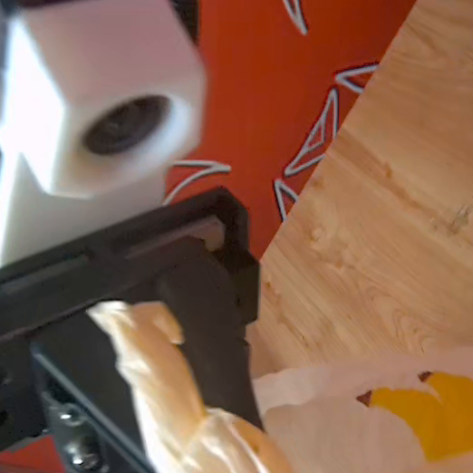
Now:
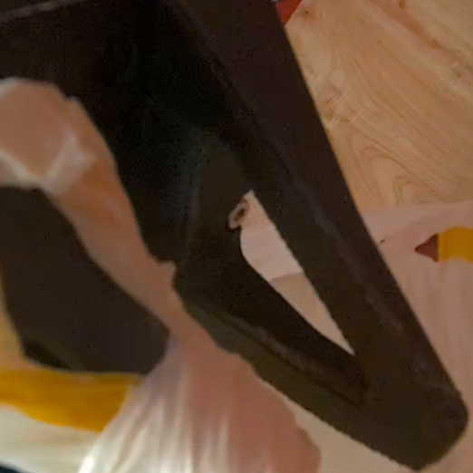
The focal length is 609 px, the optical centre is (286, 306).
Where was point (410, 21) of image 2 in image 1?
[395, 188]
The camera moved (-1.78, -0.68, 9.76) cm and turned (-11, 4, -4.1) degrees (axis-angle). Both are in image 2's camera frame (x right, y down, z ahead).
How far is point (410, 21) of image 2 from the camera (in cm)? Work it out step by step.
Match in image 1: (395, 188)
Lens distortion: small, but non-square pixels can throw off triangulation
Depth ≈ 46.2 cm
